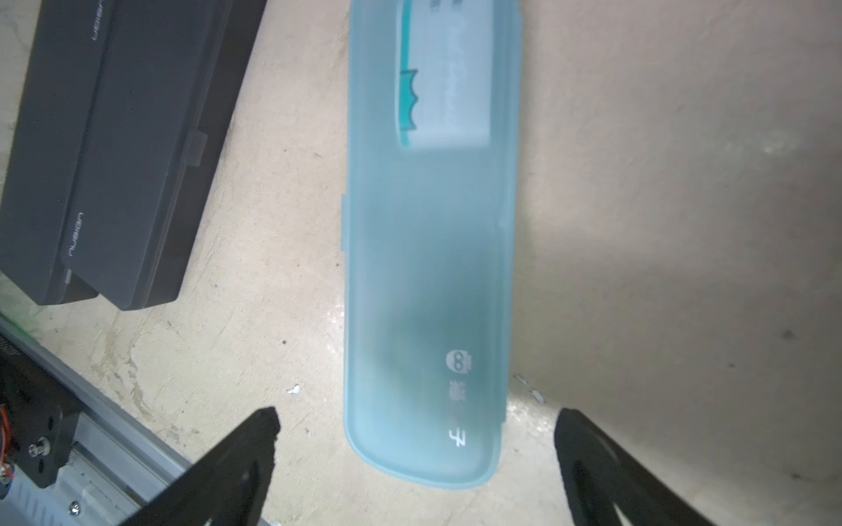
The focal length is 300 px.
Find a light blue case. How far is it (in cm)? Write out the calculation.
Pixel: (428, 255)
Endpoints: (341, 239), (513, 245)
Size in pixels = sqrt((513 - 341)^2 + (245 - 239)^2) = 172 px
Physical size ≈ 7.9 cm
Distance = focal length * physical size / size in pixels = 300 * 7.9 / 172 = 13.8 cm
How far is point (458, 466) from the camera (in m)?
0.130
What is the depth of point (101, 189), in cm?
17.4
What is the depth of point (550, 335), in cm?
13.3
